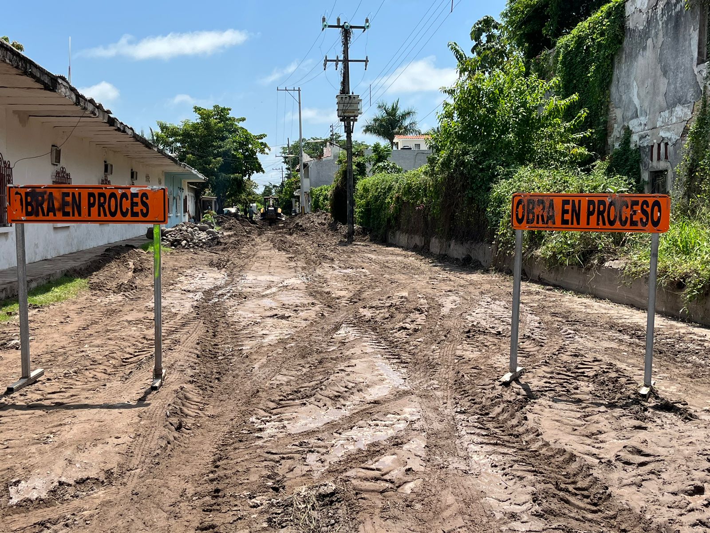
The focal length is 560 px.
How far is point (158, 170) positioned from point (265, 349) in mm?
24953

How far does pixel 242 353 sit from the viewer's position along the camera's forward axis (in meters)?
6.29

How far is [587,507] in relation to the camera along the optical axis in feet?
10.0

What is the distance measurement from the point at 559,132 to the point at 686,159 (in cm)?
419

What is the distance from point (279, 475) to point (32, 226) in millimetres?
10996

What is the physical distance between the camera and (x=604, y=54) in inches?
666

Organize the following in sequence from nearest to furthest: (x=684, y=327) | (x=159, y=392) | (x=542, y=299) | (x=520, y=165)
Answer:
(x=159, y=392)
(x=684, y=327)
(x=542, y=299)
(x=520, y=165)

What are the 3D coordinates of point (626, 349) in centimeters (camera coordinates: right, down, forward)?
(304, 93, 629)

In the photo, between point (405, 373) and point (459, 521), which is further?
point (405, 373)

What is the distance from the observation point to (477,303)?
921 centimetres

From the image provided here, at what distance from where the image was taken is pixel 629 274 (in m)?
8.83

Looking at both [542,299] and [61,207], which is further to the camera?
[542,299]

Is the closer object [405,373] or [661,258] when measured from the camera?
[405,373]

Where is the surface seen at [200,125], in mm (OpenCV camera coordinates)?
(-12400, -11297, 45062)

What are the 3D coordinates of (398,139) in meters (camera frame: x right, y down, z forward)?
(4.38, -12.81, 56.84)

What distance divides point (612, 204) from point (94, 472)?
4.51 metres

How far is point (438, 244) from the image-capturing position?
18.9 metres

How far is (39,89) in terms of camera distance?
9477 millimetres

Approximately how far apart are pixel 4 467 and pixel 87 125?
12.1 metres

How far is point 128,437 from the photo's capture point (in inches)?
154

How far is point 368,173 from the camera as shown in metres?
43.2

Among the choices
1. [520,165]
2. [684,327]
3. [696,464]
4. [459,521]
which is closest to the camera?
[459,521]

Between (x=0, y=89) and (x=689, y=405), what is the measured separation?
10855 millimetres
